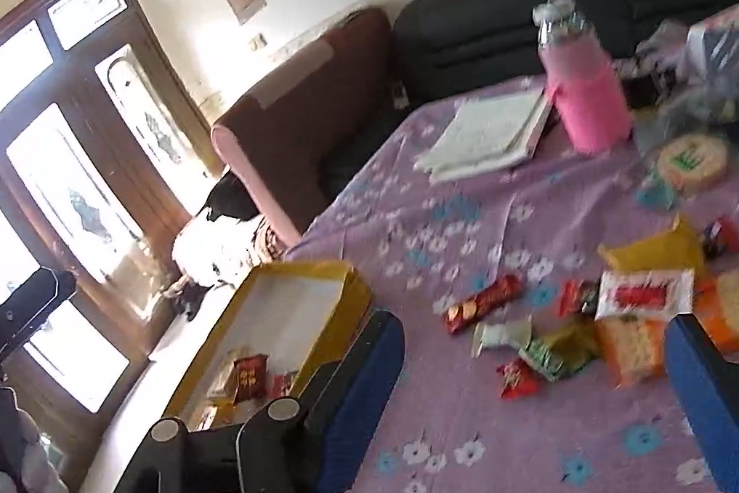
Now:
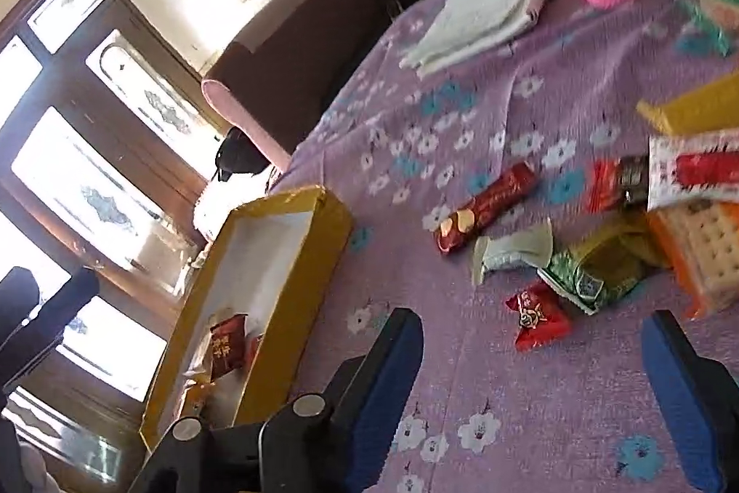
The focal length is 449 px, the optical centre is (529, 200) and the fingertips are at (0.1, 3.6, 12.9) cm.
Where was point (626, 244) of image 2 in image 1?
[580, 338]
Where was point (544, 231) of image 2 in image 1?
[526, 324]
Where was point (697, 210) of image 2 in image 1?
[628, 321]
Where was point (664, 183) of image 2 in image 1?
[607, 303]
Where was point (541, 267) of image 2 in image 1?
[522, 349]
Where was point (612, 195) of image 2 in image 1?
[574, 305]
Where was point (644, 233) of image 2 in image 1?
[593, 332]
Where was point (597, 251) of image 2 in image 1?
[561, 341]
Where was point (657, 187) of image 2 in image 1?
[603, 305]
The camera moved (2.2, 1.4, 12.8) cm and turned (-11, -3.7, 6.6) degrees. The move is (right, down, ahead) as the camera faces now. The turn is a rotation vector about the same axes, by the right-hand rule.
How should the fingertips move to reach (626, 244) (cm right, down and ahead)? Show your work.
Match in image 1: (580, 338)
Lens distortion: small
Without the rotation = (580, 338) rotated by (11, 3.7, -6.6) degrees = (617, 241)
Shift in x = 617 - 626 = -9 px, too small to triangulate
Depth by eye: about 22.5 cm
Right of the camera = (x - centre x) * depth / focal length = (626 - 529) * 22.5 / 449 = 4.9 cm
Down from the camera = (y - centre y) * depth / focal length = (244 - 200) * 22.5 / 449 = 2.2 cm
From the fingertips = (right, down, depth) - fingertips = (4.9, 2.2, 22.5) - (0.1, 3.6, 12.9) = (4.8, -1.4, 9.6) cm
Between the fingers? no
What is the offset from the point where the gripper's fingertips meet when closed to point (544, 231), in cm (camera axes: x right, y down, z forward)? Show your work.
Match in image 1: (526, 324)
Lens distortion: small
Without the rotation = (526, 324) rotated by (11, 3.7, -6.6) degrees = (564, 233)
Shift in x = 564 - 544 = 20 px
Pixels from centre = 564 - 529 = 35 px
Depth = (focal length * move right - pixels from centre * move ahead) / shift = (449 * 2.2 - 35 * 12.8) / 20 = (987.8 - 448) / 20 = 539.8 / 20 = 27.0 cm
Right of the camera = (x - centre x) * depth / focal length = (544 - 529) * 27.0 / 449 = 0.9 cm
Down from the camera = (y - centre y) * depth / focal length = (231 - 200) * 27.0 / 449 = 1.9 cm
From the fingertips = (right, down, depth) - fingertips = (0.9, 1.9, 27.0) - (0.1, 3.6, 12.9) = (0.8, -1.7, 14.1) cm
Between the fingers? no
